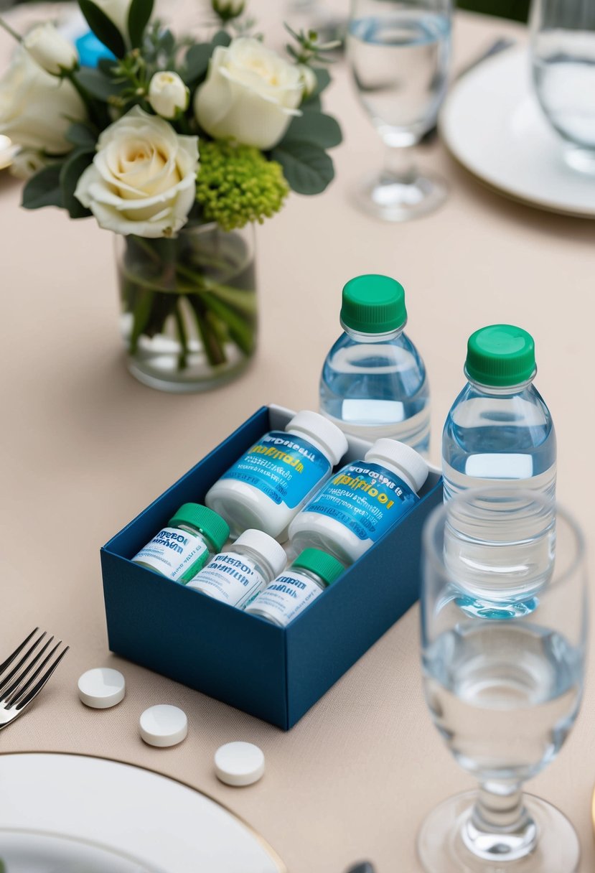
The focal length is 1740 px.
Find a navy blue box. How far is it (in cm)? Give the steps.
Pixel: (242, 637)
Edges: (106, 615), (418, 592)
Size in pixels = sqrt((418 - 106)^2 + (615 - 592)^2) = 313 px
Real size ≈ 16.2 cm
Depth = focal length * real size / size in pixels = 1740 * 16.2 / 313 = 90.1 cm
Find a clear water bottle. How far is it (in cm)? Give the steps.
Pixel: (376, 367)
Edges: (364, 277), (387, 436)
Size in pixels = sqrt((387 - 364)^2 + (436 - 277)^2) = 161 px
Real size ≈ 9.3 cm
Depth = focal length * real size / size in pixels = 1740 * 9.3 / 161 = 100.5 cm
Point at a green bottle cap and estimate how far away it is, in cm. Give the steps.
Pixel: (373, 304)
Edges: (343, 302), (404, 306)
Size in pixels = sqrt((404 - 343)^2 + (306 - 302)^2) = 61 px
Real size ≈ 3.4 cm
Depth = focal length * real size / size in pixels = 1740 * 3.4 / 61 = 97.0 cm
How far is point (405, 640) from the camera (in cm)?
95.1
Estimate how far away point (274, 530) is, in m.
0.94
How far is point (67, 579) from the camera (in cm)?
99.0
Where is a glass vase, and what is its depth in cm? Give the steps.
Pixel: (187, 306)
Edges: (181, 391), (197, 225)
Size in pixels = sqrt((197 - 181)^2 + (391 - 225)^2) = 167 px
Real size ≈ 10.6 cm
Depth = focal length * real size / size in pixels = 1740 * 10.6 / 167 = 110.4 cm
